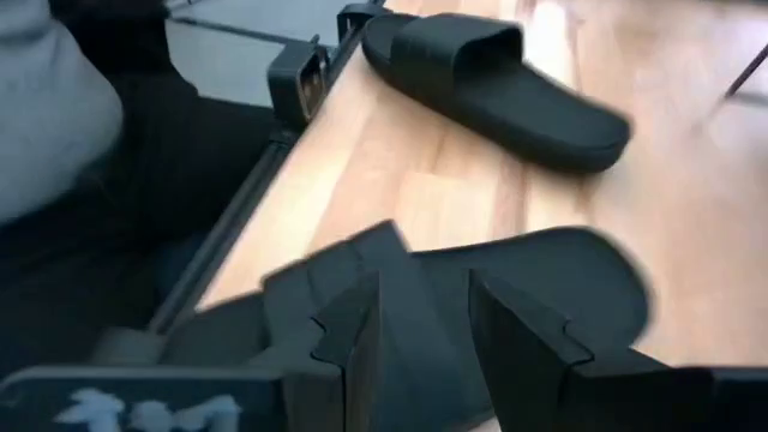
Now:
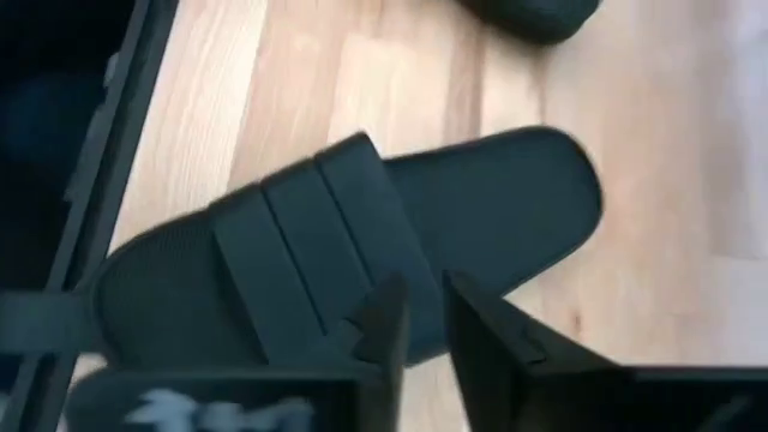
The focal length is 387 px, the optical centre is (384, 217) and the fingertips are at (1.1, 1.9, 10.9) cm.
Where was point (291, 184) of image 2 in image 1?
[327, 259]
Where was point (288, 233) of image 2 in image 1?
[321, 299]
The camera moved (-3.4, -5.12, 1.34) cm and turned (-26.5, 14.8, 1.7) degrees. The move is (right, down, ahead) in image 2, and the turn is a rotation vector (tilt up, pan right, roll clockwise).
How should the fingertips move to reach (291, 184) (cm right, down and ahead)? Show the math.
In image 1: (327, 259)
Lens distortion: small
With the camera's turn undone = (327, 259) rotated by (26.5, -14.8, -1.7) degrees = (208, 72)
Disparity in y = 72 - 184 = -112 px
Pixels from centre = 72 - 217 = -145 px
Depth = (focal length * move down - pixels from centre * move ahead) / disparity = (387 * (-5.12) - (-145) * 1.34) / (-112) = (-1981.44 - (-194.3)) / (-112) = -1787.14 / (-112) = 16.0 cm
Right of the camera = (x - centre x) * depth / focal length = (291 - 384) * 16.0 / 387 = -3.8 cm
Down from the camera = (y - centre y) * depth / focal length = (184 - 217) * 16.0 / 387 = -1.4 cm
From the fingertips = (right, down, depth) - fingertips = (-3.8, -1.4, 16.0) - (1.1, 1.9, 10.9) = (-4.9, -3.3, 5.1) cm
Would closing now pinch that exact spot? no
